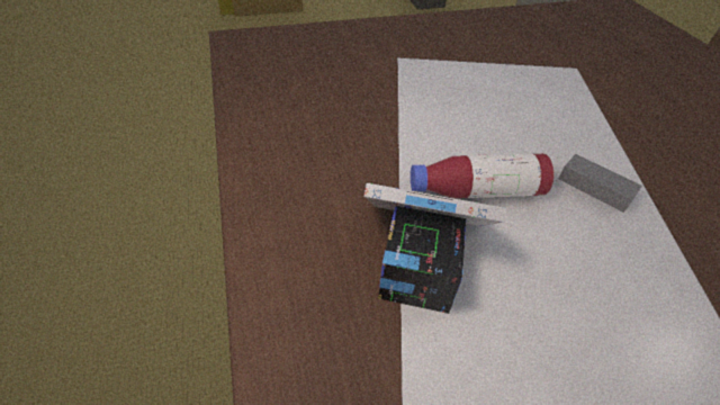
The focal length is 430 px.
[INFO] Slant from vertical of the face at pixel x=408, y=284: 0°
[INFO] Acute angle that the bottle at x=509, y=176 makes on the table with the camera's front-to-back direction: 83°
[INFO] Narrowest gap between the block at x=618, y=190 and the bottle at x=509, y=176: 0.034 m
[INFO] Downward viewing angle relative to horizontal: 47°
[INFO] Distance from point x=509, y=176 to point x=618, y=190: 0.129 m
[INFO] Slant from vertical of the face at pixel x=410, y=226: 90°
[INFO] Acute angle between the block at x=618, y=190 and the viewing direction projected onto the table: 50°
